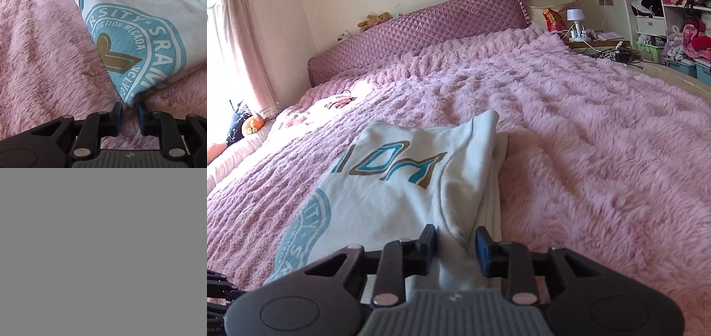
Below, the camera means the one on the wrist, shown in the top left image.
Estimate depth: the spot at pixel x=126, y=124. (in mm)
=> 142 millimetres.
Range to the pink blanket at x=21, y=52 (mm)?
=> 231 millimetres.
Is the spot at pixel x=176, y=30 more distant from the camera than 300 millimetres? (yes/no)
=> No.
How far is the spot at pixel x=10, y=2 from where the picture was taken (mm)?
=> 398 millimetres.
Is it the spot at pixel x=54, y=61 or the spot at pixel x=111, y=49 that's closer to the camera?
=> The spot at pixel x=111, y=49.
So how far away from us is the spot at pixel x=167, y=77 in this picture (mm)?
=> 146 millimetres.
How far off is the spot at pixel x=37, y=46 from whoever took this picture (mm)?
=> 238 millimetres.
